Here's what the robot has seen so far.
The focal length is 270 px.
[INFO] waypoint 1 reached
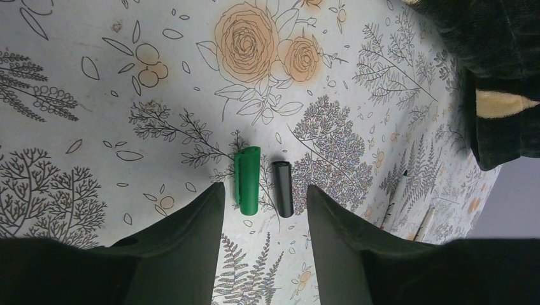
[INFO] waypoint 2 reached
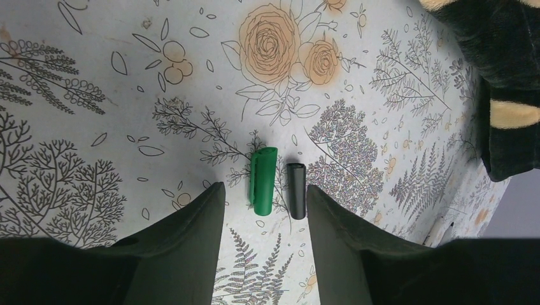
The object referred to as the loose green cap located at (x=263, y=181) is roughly 0.041 meters long.
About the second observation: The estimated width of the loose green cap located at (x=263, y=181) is 0.014 meters.
